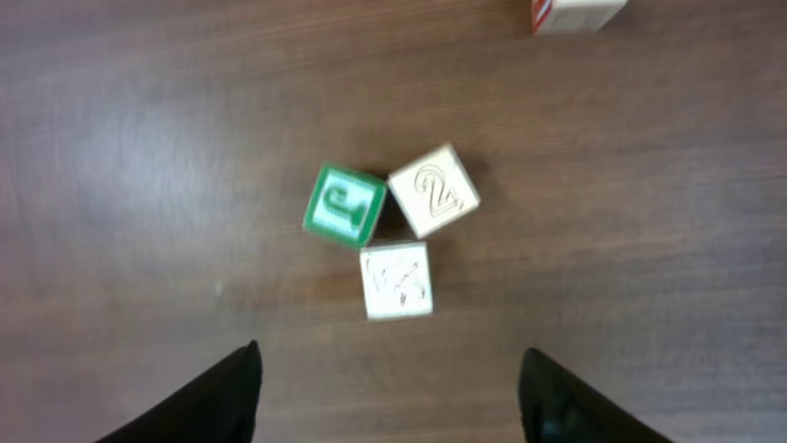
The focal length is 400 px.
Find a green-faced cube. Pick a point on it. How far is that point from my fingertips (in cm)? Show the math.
Where the fingertips would meet: at (388, 367), depth ≈ 9.5 cm
Green-faced cube: at (348, 196), depth ≈ 17.5 cm
Forward = object depth − fingertip depth = 17.5 − 9.5 = 8.0 cm
Right of the fingertips ≈ -1.8 cm
Down from the fingertips ≈ -4.5 cm
Total distance = √(forward² + right² + down²) = √(8.0² + (-1.8)² + (-4.5)²) = 9.4 cm
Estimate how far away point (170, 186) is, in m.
0.211
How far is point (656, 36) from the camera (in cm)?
19.1
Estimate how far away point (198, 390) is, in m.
0.069
